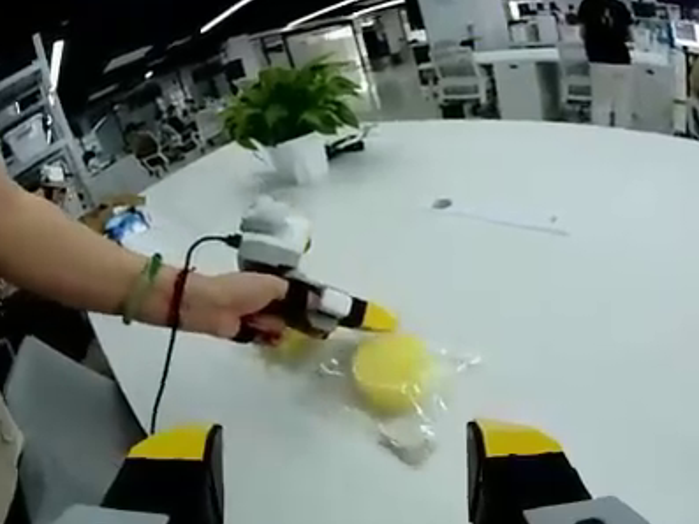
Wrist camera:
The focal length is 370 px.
Which one is closer up, the round yellow silicone block seen at (x=389, y=363) or the potted plant seen at (x=293, y=108)? round yellow silicone block
Does the round yellow silicone block seen at (x=389, y=363) measure less than 6.6 inches from side to side? yes
